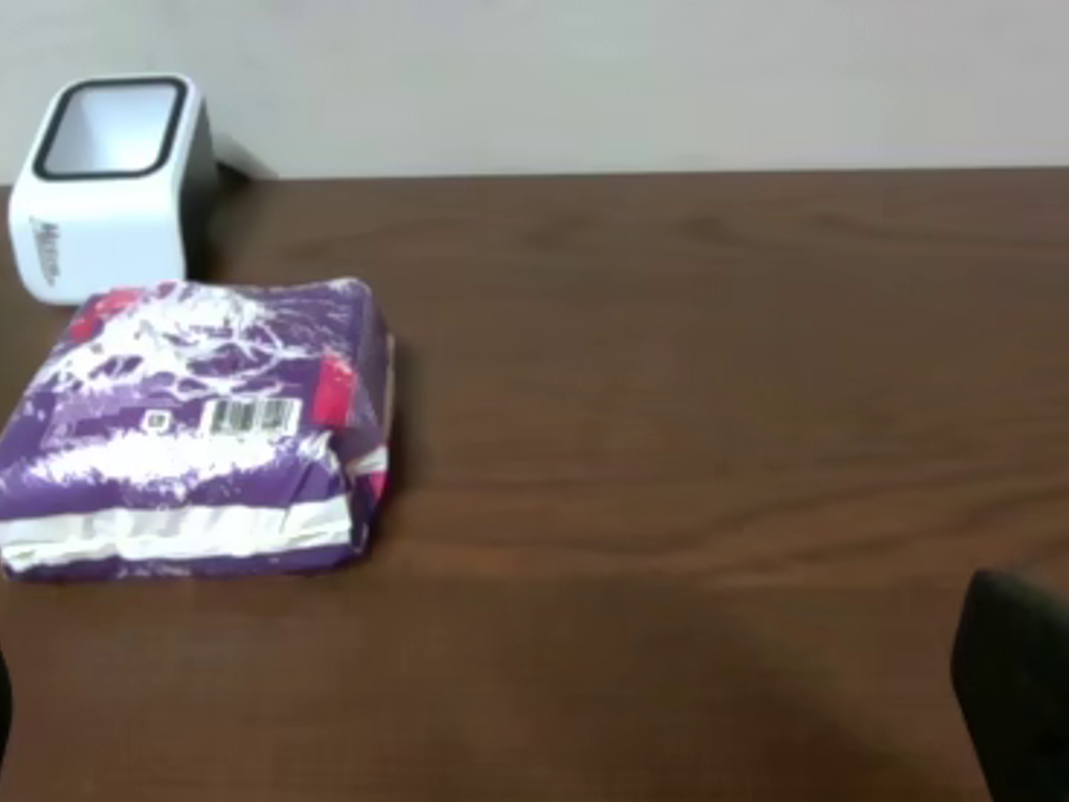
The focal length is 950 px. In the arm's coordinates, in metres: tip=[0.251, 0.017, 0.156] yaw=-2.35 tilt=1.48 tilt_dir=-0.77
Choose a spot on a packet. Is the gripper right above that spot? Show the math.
Packet: at (198, 460)
Going straight down, the gripper lands: below the image
Gap right in the image ~ -0.089 m
Gap up in the image ~ 0.174 m
Image right, in the arm's axes = (cos(yaw), sin(yaw)) = (cos(-2.35), sin(-2.35)) = (-0.703, -0.711)
Image up, in the arm's axes = (-sin(yaw), cos(yaw)) = (0.711, -0.703)
Move = gap right * image right + gap up * image up = -0.089 * (-0.703, -0.711) + 0.174 * (0.711, -0.703) = (0.186, -0.059) m
New position = tip + move = (0.251, 0.017) + (0.186, -0.059) = (0.437, -0.042) m
Length of the move = sqrt(0.186**2 + (-0.059)**2) = 0.195 m
Lined up (within 0.02 m)? 0.195 >= 0.02, so no
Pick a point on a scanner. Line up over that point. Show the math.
Scanner: at (108, 175)
Going straight down, the gripper lands: below the image
Gap right in the image ~ -0.184 m
Gap up in the image ~ 0.386 m
Image right, in the arm's axes = (cos(yaw), sin(yaw)) = (cos(-2.35), sin(-2.35)) = (-0.703, -0.711)
Image up, in the arm's axes = (-sin(yaw), cos(yaw)) = (0.711, -0.703)
Move = gap right * image right + gap up * image up = -0.184 * (-0.703, -0.711) + 0.386 * (0.711, -0.703) = (0.404, -0.141) m
New position = tip + move = (0.251, 0.017) + (0.404, -0.141) = (0.655, -0.124) m
Length of the move = sqrt(0.404**2 + (-0.141)**2) = 0.428 m
Lined up before moving (within 0.02 m)? 0.428 >= 0.02, so no
